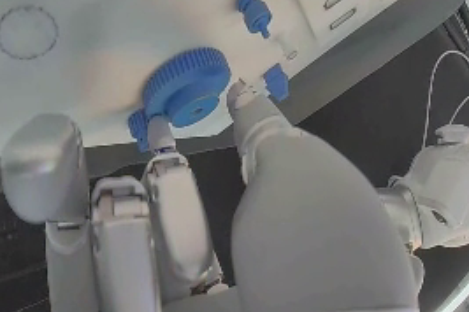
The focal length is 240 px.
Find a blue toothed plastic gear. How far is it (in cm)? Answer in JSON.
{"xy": [187, 86], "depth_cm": 13.7}
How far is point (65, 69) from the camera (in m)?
0.090
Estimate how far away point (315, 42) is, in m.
0.210
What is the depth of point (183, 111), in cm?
14.9
